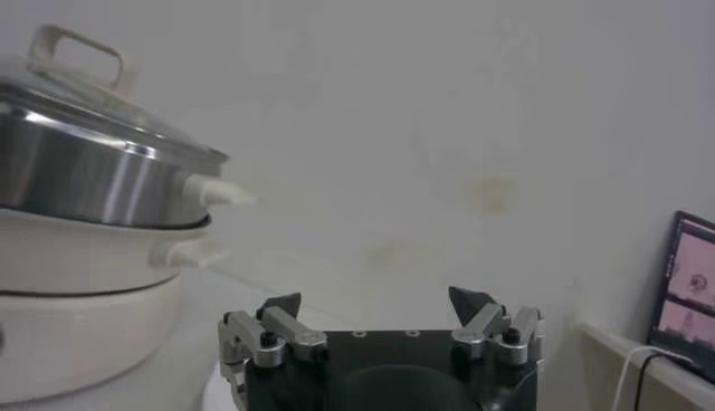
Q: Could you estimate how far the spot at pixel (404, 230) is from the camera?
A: Close to 68.9 cm.
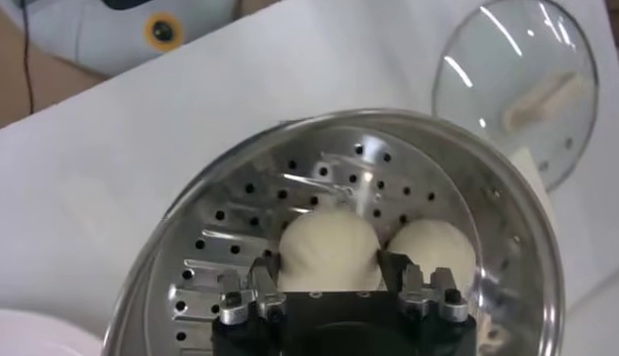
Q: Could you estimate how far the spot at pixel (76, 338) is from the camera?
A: Close to 33.2 cm.
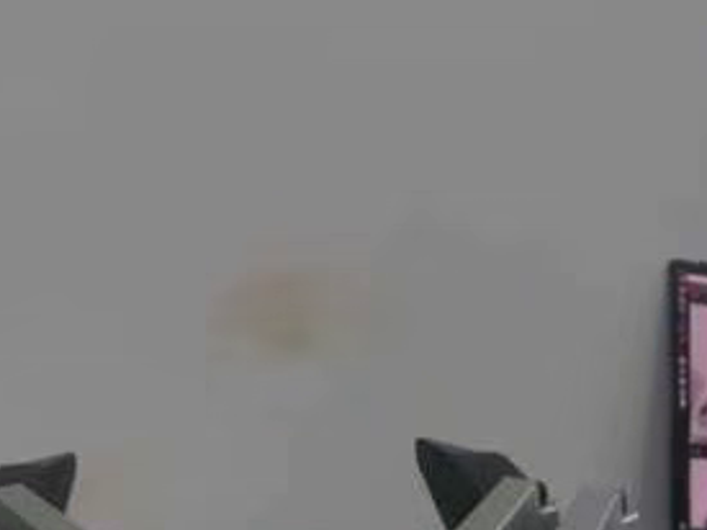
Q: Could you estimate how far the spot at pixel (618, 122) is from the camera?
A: Close to 78.6 cm.
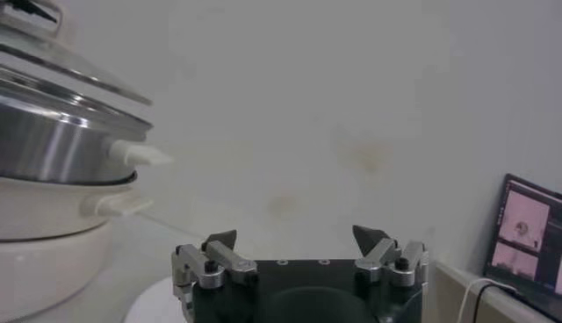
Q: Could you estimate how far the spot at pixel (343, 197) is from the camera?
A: Close to 68.8 cm.
